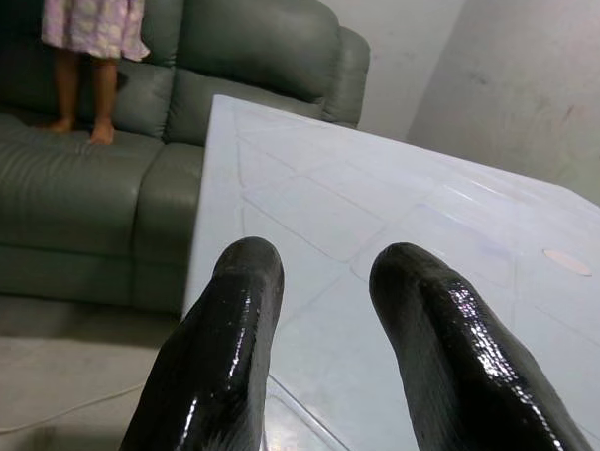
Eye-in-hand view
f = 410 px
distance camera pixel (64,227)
Maybe 0.881 metres.
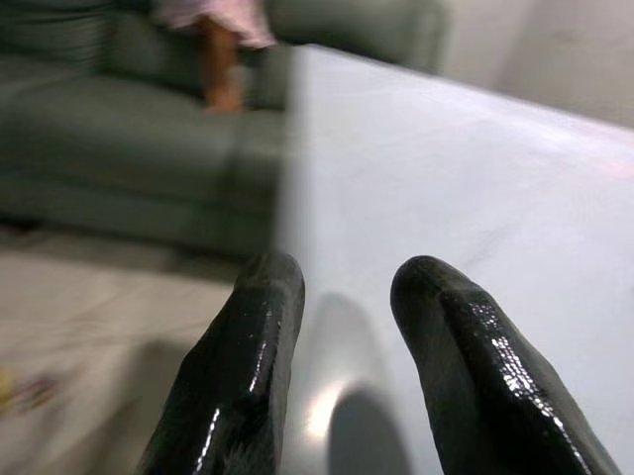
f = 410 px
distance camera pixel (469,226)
Maybe 0.237 metres.
